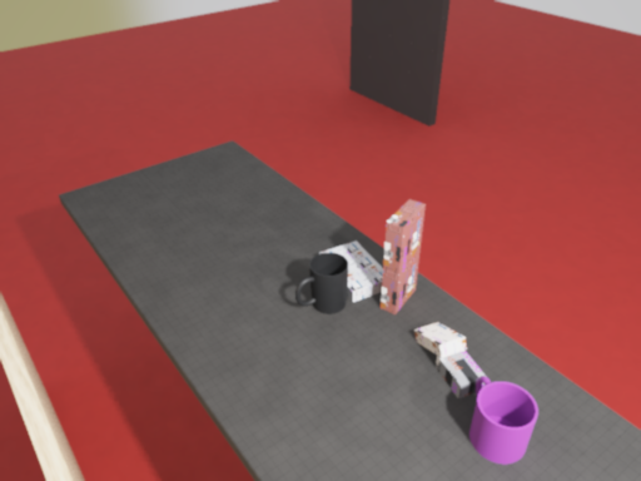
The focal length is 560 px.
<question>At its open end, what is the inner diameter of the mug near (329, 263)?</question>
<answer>~0.072 meters</answer>
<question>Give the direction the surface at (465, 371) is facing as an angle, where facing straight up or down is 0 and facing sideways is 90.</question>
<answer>~0 deg</answer>
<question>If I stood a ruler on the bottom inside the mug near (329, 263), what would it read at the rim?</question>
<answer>~0.096 meters</answer>
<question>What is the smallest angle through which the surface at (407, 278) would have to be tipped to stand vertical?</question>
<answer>~0 deg</answer>
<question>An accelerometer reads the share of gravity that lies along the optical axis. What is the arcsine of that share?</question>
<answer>~36 deg</answer>
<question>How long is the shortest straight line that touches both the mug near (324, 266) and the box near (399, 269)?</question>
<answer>~0.066 meters</answer>
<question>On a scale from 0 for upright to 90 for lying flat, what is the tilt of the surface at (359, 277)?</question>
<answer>~90 deg</answer>
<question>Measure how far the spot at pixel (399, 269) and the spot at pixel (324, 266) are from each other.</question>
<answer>~0.162 meters</answer>
